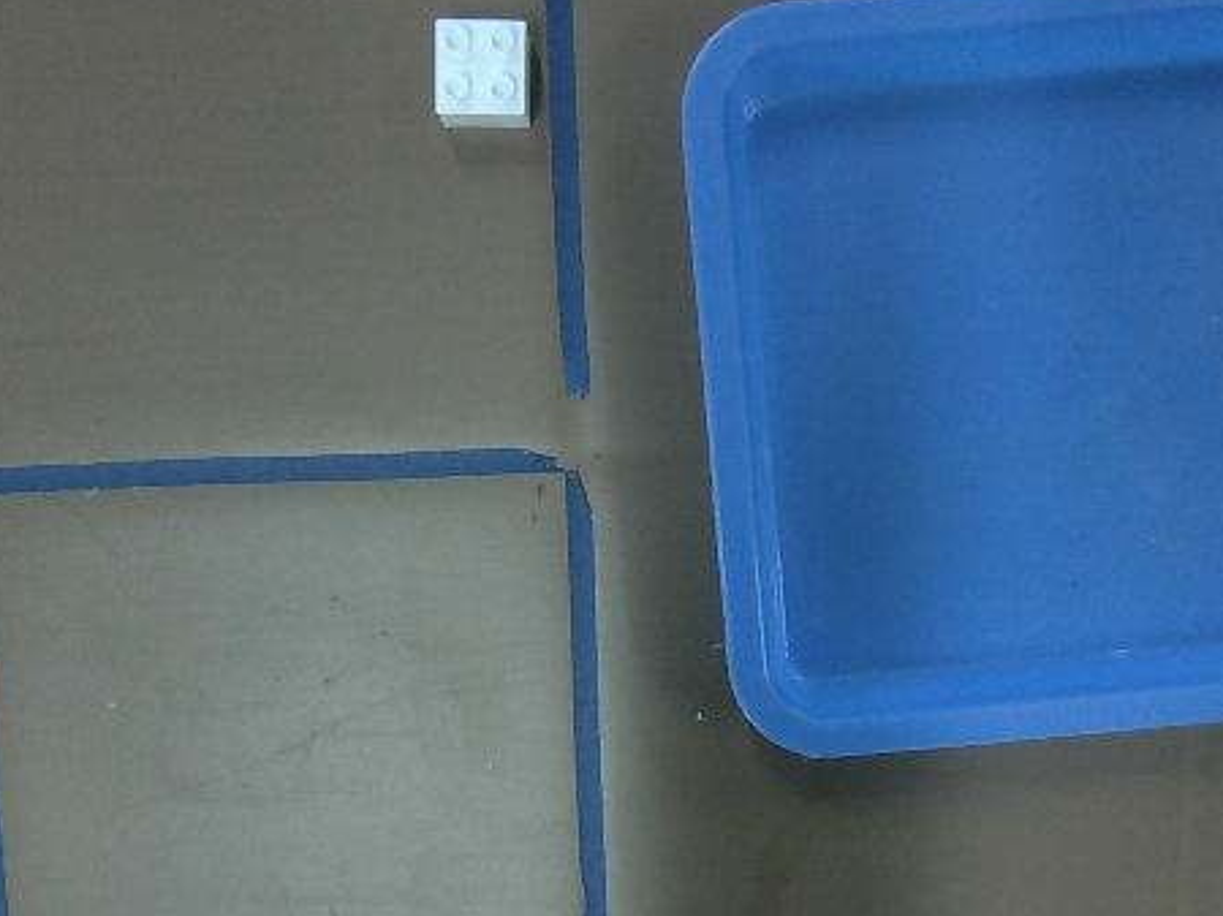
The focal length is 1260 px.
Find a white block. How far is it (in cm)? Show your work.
Pixel: (479, 53)
Opposite edges: (482, 20), (482, 126)
Apparent span = 126 - 20 = 106 px
Actual span ≈ 3.6 cm
Depth = focal length · actual span / apparent span = 1260 · 3.6 / 106 = 42.8 cm
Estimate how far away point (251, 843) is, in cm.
50.3
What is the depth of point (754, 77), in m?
0.443
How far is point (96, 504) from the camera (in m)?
0.484
